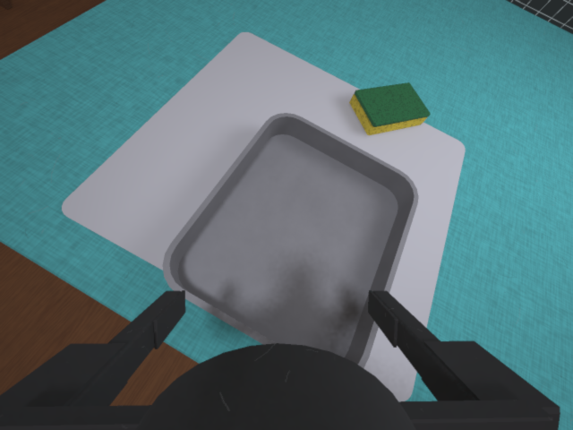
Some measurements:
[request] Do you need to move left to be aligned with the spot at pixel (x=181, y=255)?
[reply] Yes
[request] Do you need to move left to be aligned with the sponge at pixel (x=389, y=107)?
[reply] No
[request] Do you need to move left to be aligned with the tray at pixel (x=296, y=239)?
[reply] No
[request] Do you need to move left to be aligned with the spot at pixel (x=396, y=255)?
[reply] No
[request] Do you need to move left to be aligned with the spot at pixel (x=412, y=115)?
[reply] No
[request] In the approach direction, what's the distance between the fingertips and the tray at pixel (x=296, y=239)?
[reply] About 0.157 meters
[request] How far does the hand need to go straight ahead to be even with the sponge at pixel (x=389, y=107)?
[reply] About 0.255 meters
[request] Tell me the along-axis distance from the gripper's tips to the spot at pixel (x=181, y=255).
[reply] About 0.125 meters
